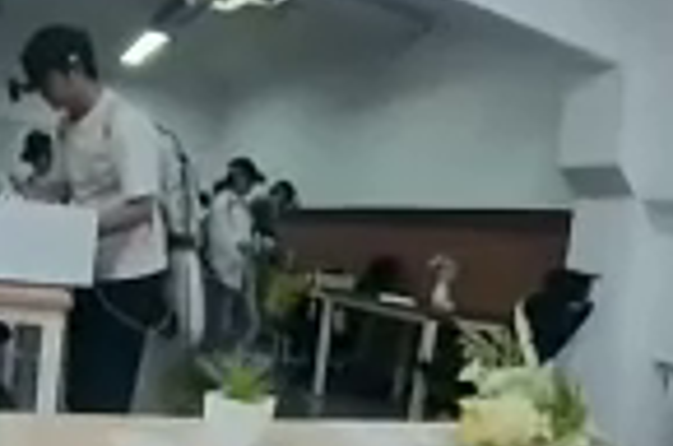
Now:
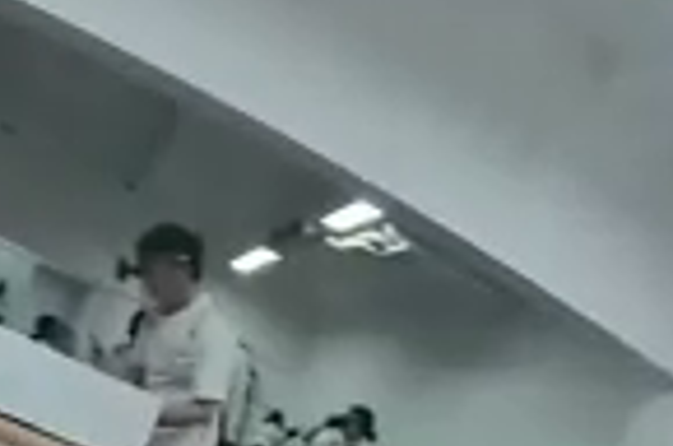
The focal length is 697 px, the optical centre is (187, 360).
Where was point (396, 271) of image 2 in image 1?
[293, 18]
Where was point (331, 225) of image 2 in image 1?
out of view
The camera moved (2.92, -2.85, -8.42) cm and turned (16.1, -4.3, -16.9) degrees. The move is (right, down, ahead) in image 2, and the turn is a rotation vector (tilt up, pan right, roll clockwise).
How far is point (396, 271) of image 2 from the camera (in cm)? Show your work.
Match in image 1: (293, 18)
Lens distortion: too large to triangulate
Depth ≈ 626.0 cm
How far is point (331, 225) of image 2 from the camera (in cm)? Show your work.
Match in image 1: out of view, so can't triangulate
Depth ≈ 496.9 cm
